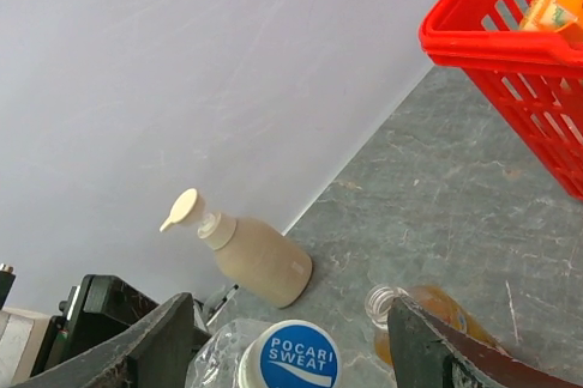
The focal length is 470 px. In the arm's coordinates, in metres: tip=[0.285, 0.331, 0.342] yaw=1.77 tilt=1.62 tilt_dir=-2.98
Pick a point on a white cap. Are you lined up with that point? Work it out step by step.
White cap: at (289, 373)
Where the gripper would land if lowered vertically: (304, 315)
Error right in the image ~ -0.006 m
Error up in the image ~ -0.018 m
Image right, in the arm's axes = (cos(yaw), sin(yaw)) = (cos(1.77), sin(1.77)) = (-0.198, 0.980)
Image up, in the arm's axes = (-sin(yaw), cos(yaw)) = (-0.980, -0.198)
Move = error right * image right + error up * image up = -0.006 * (-0.198, 0.980) + (-0.018) * (-0.980, -0.198) = (0.019, -0.002) m
New position = tip + move = (0.285, 0.331) + (0.019, -0.002) = (0.304, 0.329) m
Length of the move = sqrt(0.019**2 + (-0.002)**2) = 0.019 m
Lined up (within 0.02 m)? 0.019 < 0.02, so yes
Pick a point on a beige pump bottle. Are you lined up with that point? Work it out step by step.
Beige pump bottle: at (254, 254)
Where the gripper would land if lowered vertically: (304, 315)
Error right in the image ~ -0.233 m
Error up in the image ~ 0.310 m
Image right, in the arm's axes = (cos(yaw), sin(yaw)) = (cos(1.77), sin(1.77)) = (-0.198, 0.980)
Image up, in the arm's axes = (-sin(yaw), cos(yaw)) = (-0.980, -0.198)
Move = error right * image right + error up * image up = -0.233 * (-0.198, 0.980) + 0.310 * (-0.980, -0.198) = (-0.258, -0.290) m
New position = tip + move = (0.285, 0.331) + (-0.258, -0.290) = (0.027, 0.041) m
Length of the move = sqrt((-0.258)**2 + (-0.290)**2) = 0.388 m
Lined up (within 0.02 m)? 0.388 >= 0.02, so no
